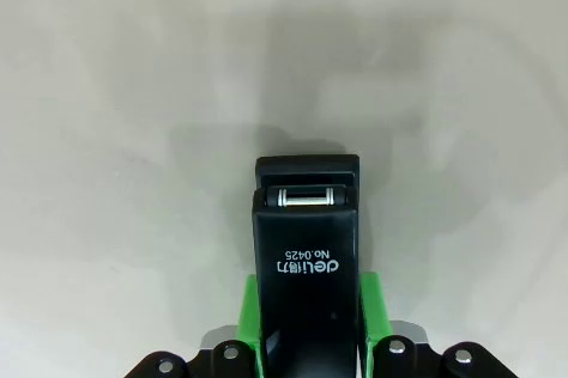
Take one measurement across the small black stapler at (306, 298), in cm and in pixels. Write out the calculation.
Physical span ≈ 2.8 cm
Opposite edges: (258, 300), (361, 297)
Apparent span = √((361 - 258)² + (300 - 297)²) = 103 px
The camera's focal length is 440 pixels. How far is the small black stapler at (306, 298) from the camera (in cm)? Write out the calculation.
Depth = focal length · physical span / apparent span = 440 · 2.8 / 103 = 12.0 cm
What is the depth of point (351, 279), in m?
0.11
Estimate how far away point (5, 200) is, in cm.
15.5
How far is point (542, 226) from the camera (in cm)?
15.4
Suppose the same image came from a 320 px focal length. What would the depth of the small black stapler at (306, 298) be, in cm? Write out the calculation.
Depth = focal length · physical span / apparent span = 320 · 2.8 / 103 = 8.7 cm
